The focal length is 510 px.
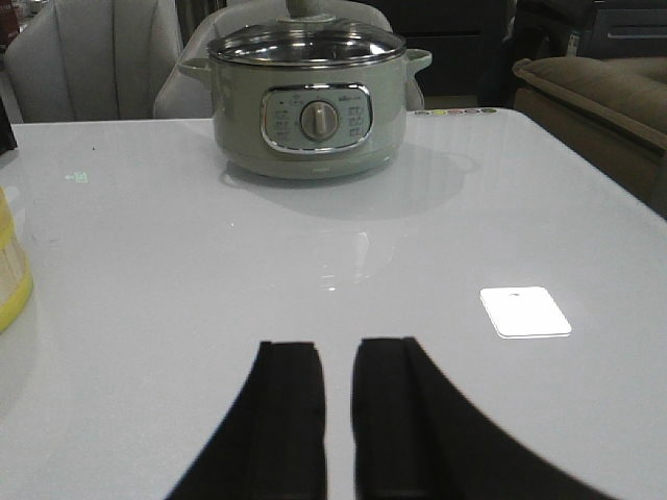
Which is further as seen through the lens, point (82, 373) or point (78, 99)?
point (78, 99)

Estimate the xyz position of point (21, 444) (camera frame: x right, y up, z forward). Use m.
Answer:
(-0.178, -0.119, 0.298)

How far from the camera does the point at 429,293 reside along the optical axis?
16.54 inches

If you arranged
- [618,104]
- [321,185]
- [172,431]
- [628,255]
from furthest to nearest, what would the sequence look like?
[618,104], [321,185], [628,255], [172,431]

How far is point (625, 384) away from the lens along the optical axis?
33.4cm

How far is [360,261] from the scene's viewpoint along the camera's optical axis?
0.461m

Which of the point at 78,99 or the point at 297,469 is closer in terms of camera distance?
the point at 297,469

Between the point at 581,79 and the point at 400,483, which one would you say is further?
the point at 581,79

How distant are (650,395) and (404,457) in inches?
12.43

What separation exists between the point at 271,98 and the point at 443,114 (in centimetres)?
40.8

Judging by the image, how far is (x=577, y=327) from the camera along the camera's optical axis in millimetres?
383

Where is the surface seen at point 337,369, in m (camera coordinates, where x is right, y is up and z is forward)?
(0.004, -0.088, 0.345)

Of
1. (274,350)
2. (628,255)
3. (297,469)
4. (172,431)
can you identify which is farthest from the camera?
(628,255)

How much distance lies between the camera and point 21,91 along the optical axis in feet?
4.455

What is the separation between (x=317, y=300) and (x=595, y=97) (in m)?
1.199

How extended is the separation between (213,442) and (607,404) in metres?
0.314

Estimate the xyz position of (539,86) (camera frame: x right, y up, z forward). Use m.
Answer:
(0.623, 0.451, 1.544)

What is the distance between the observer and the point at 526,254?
472mm

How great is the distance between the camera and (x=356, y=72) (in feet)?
1.788

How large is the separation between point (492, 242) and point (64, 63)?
4.474ft

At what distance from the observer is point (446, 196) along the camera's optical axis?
1.903 ft

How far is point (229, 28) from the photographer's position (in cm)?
95.8

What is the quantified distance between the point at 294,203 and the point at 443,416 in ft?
1.605
